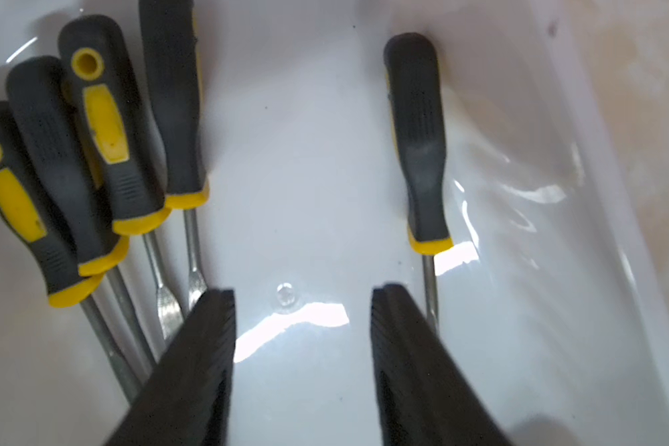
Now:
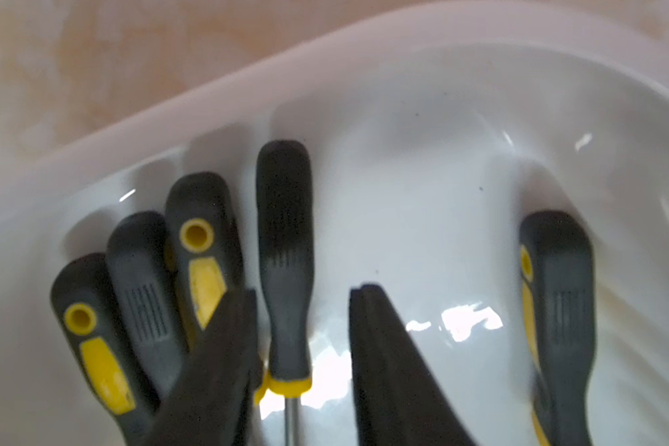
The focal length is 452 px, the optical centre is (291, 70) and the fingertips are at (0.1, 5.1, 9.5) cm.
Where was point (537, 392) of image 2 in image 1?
[408, 203]
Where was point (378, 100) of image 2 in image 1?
out of view
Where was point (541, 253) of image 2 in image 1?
[395, 65]
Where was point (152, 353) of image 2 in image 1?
[55, 175]
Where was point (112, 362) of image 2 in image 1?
[20, 191]
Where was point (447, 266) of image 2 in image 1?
[327, 98]
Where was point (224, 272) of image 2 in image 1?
[117, 101]
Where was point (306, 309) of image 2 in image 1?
[195, 129]
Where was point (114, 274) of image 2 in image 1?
[14, 105]
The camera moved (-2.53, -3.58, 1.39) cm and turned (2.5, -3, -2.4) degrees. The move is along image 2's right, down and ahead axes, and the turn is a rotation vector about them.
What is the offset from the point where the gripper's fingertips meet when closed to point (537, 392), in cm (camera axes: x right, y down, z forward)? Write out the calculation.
Same point in image 1: (408, 203)
Lens distortion: small
Without the rotation = (408, 203) rotated by (-2.5, 3, 2.4) degrees = (429, 232)
Shift in y = 232 − 392 = -160 px
Pixels from centre = 232 − 70 = 162 px
Depth = (focal length × move down − pixels from centre × move ahead) ÷ shift = (452 × (-3.58) − 162 × 1.39) ÷ (-160) = (-1618.16 − 225.18) ÷ (-160) = -1843.34 ÷ (-160) = 11.5 cm
Right of the camera ≈ 6.3 cm
Down from the camera ≈ 7.7 cm
From the fingertips = (right, down, depth) − fingertips = (6.3, 7.7, 11.5) − (0.1, 5.1, 9.5) = (6.2, 2.6, 2.0) cm
If I closed now, would that point be between the fingertips? no
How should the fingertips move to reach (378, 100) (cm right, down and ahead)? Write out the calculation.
Same point in image 1: out of view, so can't triangulate
Estimated depth ≈ 12.4 cm
Right of the camera = (x − centre x) × depth ÷ focal length = (378 − 291) × 12.4 ÷ 452 = 2.4 cm
Down from the camera = (y − centre y) × depth ÷ focal length = (100 − 70) × 12.4 ÷ 452 = 0.8 cm
From the fingertips = (right, down, depth) − fingertips = (2.4, 0.8, 12.4) − (0.1, 5.1, 9.5) = (2.3, -4.3, 2.9) cm
If I closed now, would that point be between the fingertips? no
